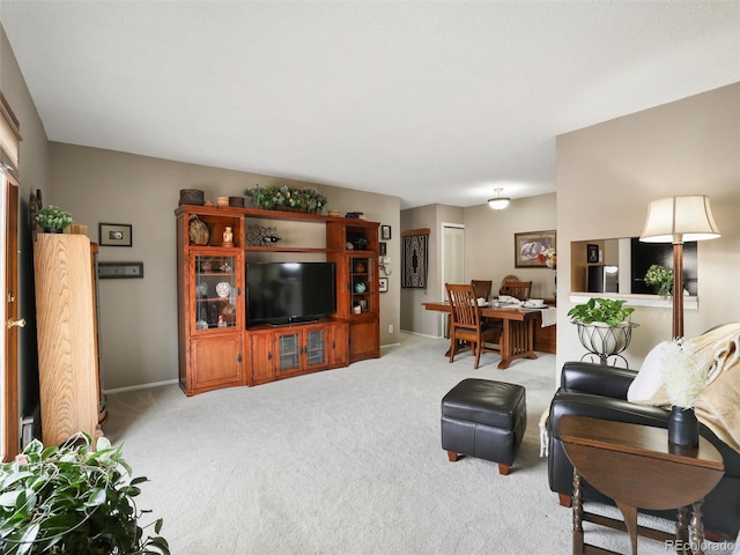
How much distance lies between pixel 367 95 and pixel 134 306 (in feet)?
10.7

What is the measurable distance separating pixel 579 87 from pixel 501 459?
2538 mm

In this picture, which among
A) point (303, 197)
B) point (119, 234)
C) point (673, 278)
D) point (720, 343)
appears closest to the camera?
point (720, 343)

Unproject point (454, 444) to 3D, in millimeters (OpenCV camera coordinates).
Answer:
(557, 1094, 2480)

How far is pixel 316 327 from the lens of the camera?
4758 millimetres

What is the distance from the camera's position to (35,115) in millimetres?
2916

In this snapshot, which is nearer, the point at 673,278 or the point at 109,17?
the point at 109,17

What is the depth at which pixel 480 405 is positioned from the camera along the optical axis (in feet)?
7.98

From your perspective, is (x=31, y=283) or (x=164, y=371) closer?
(x=31, y=283)

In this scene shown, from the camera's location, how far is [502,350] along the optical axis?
16.4 ft

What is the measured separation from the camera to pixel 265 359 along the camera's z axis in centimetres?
434

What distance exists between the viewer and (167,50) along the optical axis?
7.04 feet

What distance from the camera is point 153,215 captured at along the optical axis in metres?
4.16

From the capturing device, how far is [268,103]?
2.83 m

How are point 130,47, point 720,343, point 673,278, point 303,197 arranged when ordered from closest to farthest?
1. point 720,343
2. point 130,47
3. point 673,278
4. point 303,197

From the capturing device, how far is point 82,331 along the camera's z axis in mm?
2770

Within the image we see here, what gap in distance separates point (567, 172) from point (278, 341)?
3499mm

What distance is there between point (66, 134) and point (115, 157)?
19.4 inches

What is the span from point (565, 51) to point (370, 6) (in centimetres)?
119

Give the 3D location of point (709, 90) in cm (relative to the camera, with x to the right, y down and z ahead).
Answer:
(242, -133, 270)

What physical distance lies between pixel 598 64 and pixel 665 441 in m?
2.14

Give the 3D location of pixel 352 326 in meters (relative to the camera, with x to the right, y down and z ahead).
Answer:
(-0.25, 0.67, 5.19)

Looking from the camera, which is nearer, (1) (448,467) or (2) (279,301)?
(1) (448,467)
